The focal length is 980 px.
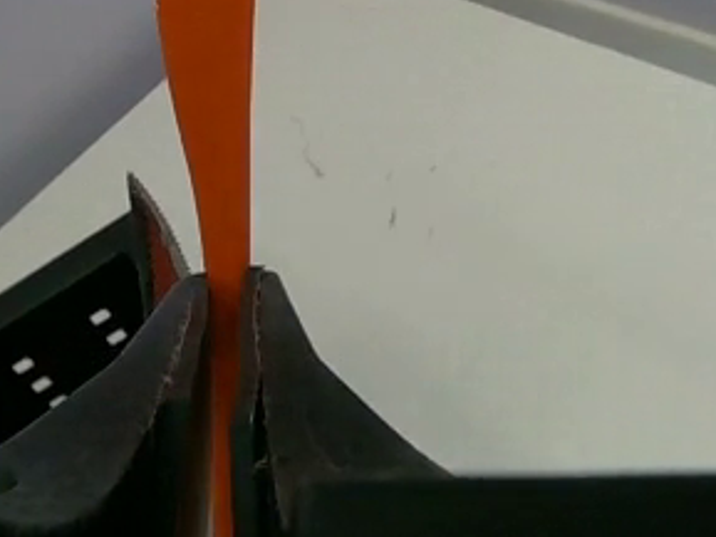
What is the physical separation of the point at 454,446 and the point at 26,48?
0.997 ft

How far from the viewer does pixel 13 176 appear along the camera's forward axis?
531 millimetres

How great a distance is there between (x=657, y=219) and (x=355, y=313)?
0.13 meters

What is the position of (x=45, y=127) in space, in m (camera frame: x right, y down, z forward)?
(-0.175, -0.079, 0.531)

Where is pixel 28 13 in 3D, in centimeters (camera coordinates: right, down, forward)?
(-17.2, -13.3, 49.0)

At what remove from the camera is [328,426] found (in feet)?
0.29

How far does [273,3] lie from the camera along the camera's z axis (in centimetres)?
56.8

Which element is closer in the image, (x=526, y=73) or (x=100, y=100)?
(x=526, y=73)

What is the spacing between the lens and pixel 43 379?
0.31 meters

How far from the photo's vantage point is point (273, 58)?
0.54 m

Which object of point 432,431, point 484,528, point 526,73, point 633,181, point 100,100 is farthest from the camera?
point 100,100

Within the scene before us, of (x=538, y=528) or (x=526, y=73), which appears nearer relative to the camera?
(x=538, y=528)

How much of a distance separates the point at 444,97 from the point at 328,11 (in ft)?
0.35

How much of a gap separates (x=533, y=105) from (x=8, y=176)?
0.936 ft

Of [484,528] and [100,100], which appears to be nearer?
[484,528]

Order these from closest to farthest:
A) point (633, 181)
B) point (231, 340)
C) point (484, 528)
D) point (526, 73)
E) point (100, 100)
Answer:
point (484, 528)
point (231, 340)
point (633, 181)
point (526, 73)
point (100, 100)

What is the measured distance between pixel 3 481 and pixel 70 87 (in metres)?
0.49

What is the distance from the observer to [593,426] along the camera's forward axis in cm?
37.4

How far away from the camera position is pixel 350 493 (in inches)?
1.37

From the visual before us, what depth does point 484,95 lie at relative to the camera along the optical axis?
0.49m

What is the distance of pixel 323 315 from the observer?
1.408 ft

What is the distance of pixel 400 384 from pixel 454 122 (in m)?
0.14

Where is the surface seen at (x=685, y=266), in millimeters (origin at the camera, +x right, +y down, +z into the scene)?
(130, -2, 407)
